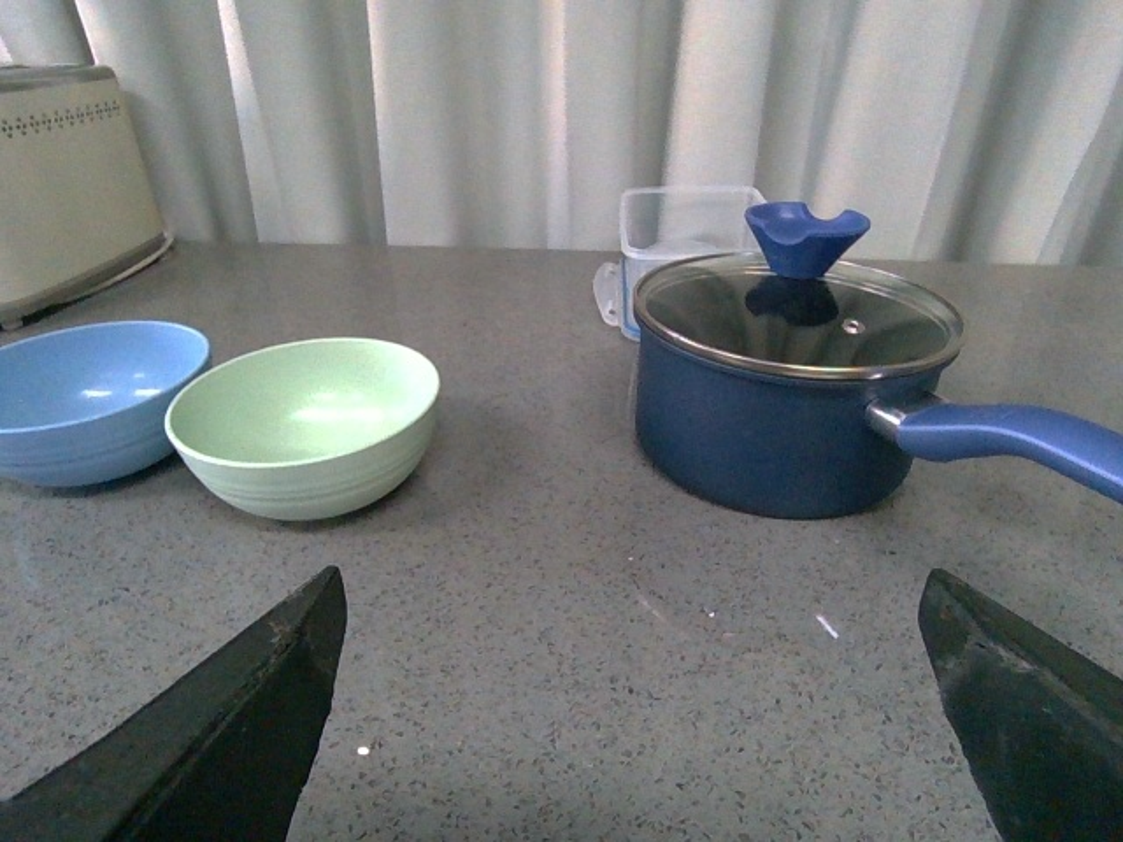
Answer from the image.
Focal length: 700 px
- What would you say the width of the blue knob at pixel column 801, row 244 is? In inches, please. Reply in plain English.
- Edge to edge, the blue knob at pixel column 801, row 244 spans 1.9 inches.
